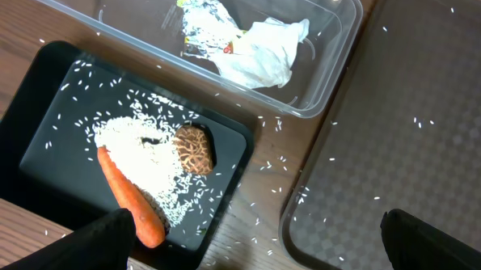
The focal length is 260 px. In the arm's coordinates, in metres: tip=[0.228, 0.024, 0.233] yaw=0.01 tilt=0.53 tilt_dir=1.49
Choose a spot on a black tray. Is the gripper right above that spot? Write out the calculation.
Black tray: pixel (54, 183)
Where the gripper would land: (249, 169)
Gap right in the picture ≈ -0.247 m
Gap up in the picture ≈ -0.021 m
Picture right, in the arm's axes = (cos(yaw), sin(yaw)) = (cos(0.01), sin(0.01)) = (1.000, 0.010)
Picture up, in the arm's axes = (-sin(yaw), cos(yaw)) = (-0.010, 1.000)
Move = gap right × picture right + gap up × picture up = -0.247 × (1.000, 0.010) + (-0.021) × (-0.010, 1.000) = (-0.247, -0.023) m
New position = tip + move = (0.228, 0.024) + (-0.247, -0.023) = (-0.019, 0.001) m
Length of the move = √((-0.247)² + (-0.023)²) = 0.248 m
Lined up (within 0.02 m)? 0.248 ≥ 0.02, so no
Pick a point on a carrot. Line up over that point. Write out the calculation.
Carrot: pixel (132, 201)
Where the gripper would land: (249, 169)
Gap right in the picture ≈ -0.139 m
Gap up in the picture ≈ -0.038 m
Picture right, in the arm's axes = (cos(yaw), sin(yaw)) = (cos(0.01), sin(0.01)) = (1.000, 0.010)
Picture up, in the arm's axes = (-sin(yaw), cos(yaw)) = (-0.010, 1.000)
Move = gap right × picture right + gap up × picture up = -0.139 × (1.000, 0.010) + (-0.038) × (-0.010, 1.000) = (-0.139, -0.039) m
New position = tip + move = (0.228, 0.024) + (-0.139, -0.039) = (0.089, -0.015) m
Length of the move = √((-0.139)² + (-0.039)²) = 0.144 m
Lined up before moving (within 0.02 m)? 0.144 ≥ 0.02, so no
